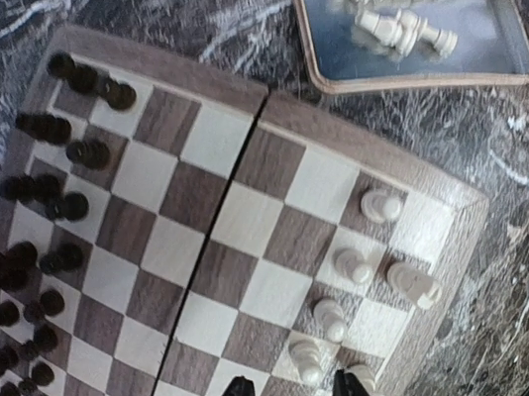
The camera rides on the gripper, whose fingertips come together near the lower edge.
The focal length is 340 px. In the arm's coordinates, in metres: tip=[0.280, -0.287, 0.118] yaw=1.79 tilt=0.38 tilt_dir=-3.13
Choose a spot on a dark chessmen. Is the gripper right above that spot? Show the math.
Dark chessmen: pixel (50, 259)
Going straight down, the gripper lands at: (280, 305)
Error right in the picture ≈ -0.116 m
Error up in the picture ≈ 0.029 m
Picture right, in the arm's axes = (cos(yaw), sin(yaw)) = (cos(1.79), sin(1.79)) = (-0.217, 0.976)
Picture up, in the arm's axes = (-sin(yaw), cos(yaw)) = (-0.976, -0.217)
Move = error right · picture right + error up · picture up = -0.116 · (-0.217, 0.976) + 0.029 · (-0.976, -0.217) = (-0.003, -0.120) m
New position = tip + move = (0.280, -0.287) + (-0.003, -0.120) = (0.277, -0.407) m
Length of the move = √((-0.003)² + (-0.120)²) = 0.120 m
Lined up (within 0.02 m)? 0.120 ≥ 0.02, so no
